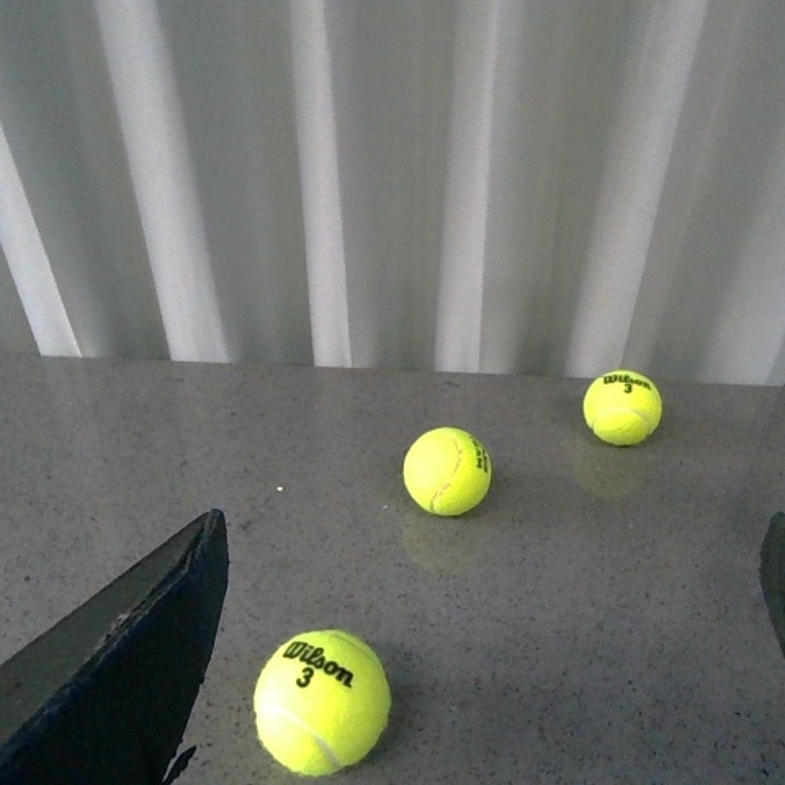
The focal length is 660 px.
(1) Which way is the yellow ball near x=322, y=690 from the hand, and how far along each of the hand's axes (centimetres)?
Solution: Go 5.9 cm to the left, 20.6 cm down and 12.3 cm forward.
